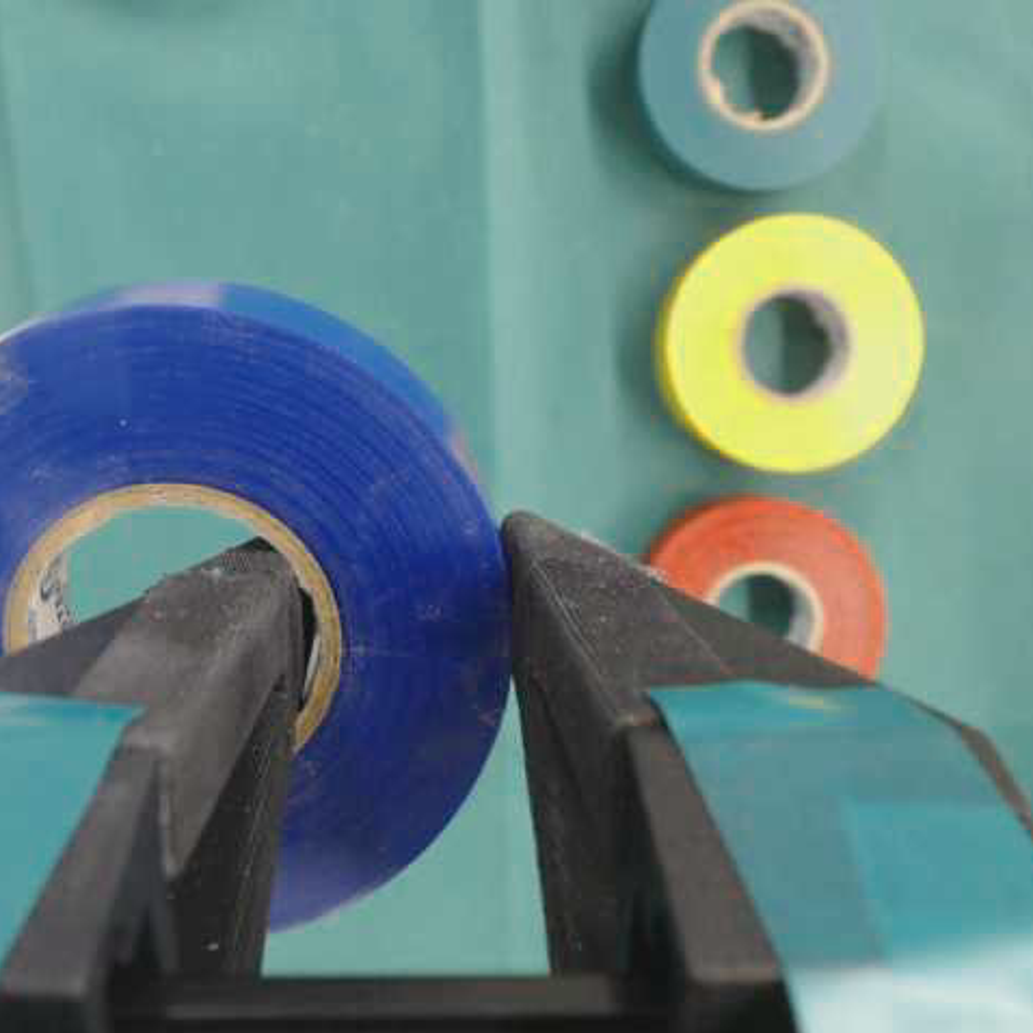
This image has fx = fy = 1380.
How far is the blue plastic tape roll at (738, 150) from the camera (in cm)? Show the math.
Real size ≈ 7.0 cm
Edges: (640, 95), (878, 95)
Size in the image = 878 − 640 = 238 px
Distance = focal length × real size ÷ size in the image = 1380 × 7.0 ÷ 238 = 40.6 cm
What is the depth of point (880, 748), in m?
0.09
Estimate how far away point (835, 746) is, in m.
0.09
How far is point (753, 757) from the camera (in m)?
0.09
